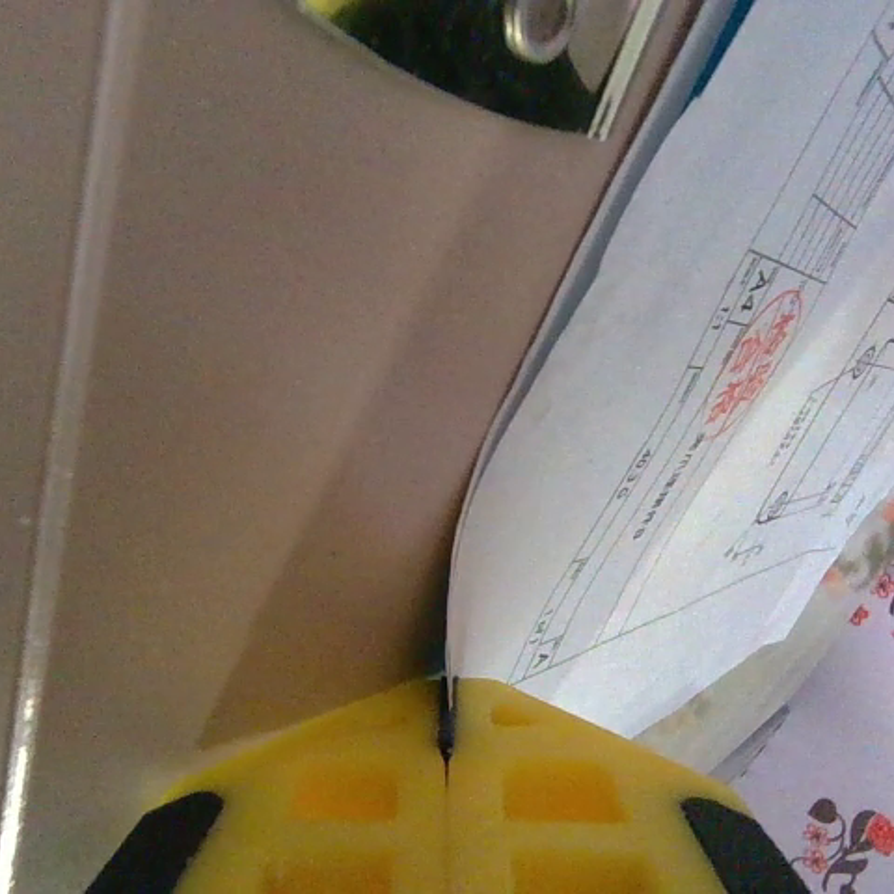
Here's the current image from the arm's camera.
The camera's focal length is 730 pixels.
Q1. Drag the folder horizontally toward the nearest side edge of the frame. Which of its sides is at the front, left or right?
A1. left

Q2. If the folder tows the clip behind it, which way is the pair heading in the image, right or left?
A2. left

